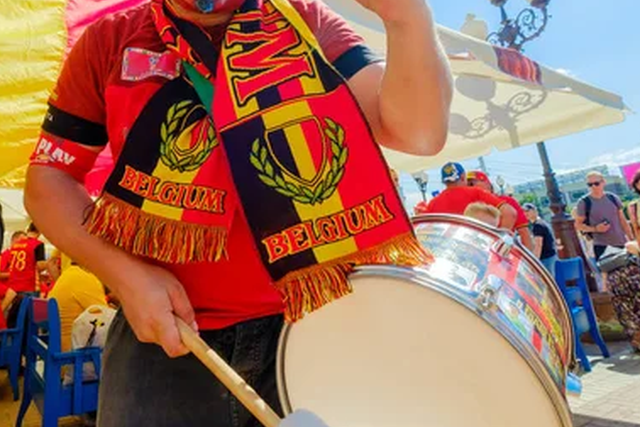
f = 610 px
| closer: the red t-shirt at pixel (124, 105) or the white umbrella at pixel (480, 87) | red t-shirt |
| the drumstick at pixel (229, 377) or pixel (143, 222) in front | drumstick at pixel (229, 377) |
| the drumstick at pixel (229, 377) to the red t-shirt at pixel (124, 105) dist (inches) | 19.5 |
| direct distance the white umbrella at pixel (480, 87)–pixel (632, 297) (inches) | 70.2 |
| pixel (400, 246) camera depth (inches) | 38.2 |
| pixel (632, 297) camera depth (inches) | 158.9 |
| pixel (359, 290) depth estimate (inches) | 38.3 |
